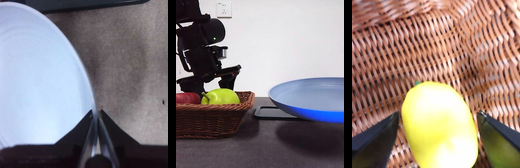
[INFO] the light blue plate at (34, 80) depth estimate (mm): 188
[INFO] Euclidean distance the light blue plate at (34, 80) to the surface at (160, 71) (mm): 150
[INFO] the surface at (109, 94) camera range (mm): 214
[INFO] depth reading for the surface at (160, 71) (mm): 186
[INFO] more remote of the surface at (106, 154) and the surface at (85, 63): surface at (85, 63)
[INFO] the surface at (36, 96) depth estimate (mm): 191
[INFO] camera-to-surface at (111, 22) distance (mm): 214
